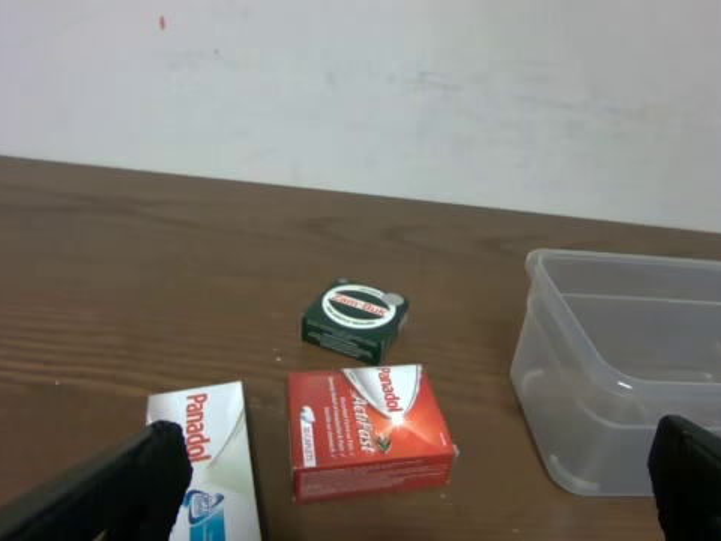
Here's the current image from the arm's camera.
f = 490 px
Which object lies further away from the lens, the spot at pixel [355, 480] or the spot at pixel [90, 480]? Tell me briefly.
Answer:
The spot at pixel [355, 480] is further.
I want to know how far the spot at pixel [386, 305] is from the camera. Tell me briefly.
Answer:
Depth: 377 millimeters.
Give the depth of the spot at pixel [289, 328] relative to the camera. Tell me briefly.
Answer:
The depth is 385 millimeters.
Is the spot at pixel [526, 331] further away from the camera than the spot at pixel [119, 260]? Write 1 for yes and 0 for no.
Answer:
0
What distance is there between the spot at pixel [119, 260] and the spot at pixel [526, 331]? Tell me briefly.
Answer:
Best guess: 348 millimeters.
